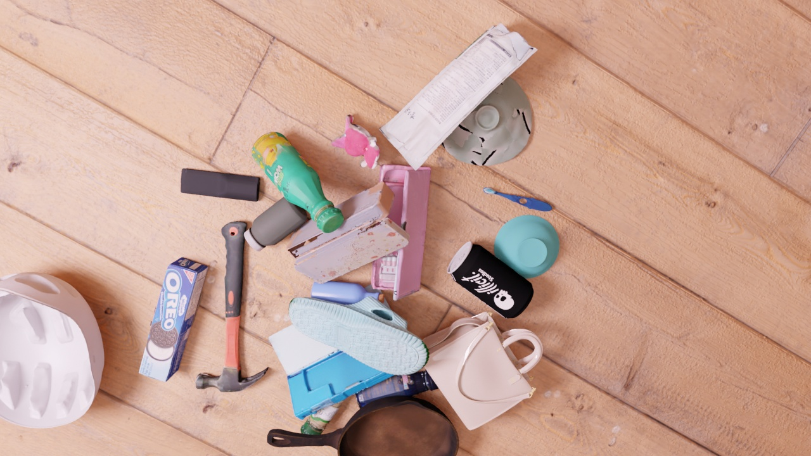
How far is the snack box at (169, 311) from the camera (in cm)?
107.8
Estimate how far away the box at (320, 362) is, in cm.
109.9
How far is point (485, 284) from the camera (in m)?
1.013
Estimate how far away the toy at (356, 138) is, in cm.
102.0
